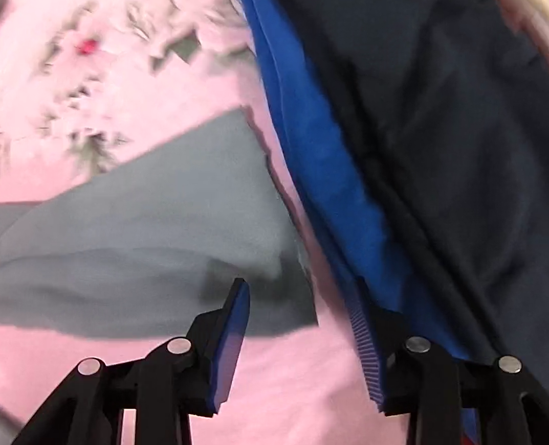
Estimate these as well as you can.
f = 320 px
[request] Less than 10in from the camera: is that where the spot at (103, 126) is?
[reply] yes
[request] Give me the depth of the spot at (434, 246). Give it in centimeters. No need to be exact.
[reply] 13
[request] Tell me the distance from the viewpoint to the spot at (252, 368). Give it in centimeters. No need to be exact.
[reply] 14
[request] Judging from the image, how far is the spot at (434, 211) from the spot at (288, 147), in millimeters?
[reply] 74
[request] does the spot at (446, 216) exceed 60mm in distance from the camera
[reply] yes
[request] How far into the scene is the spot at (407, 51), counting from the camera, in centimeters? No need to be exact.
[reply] 14
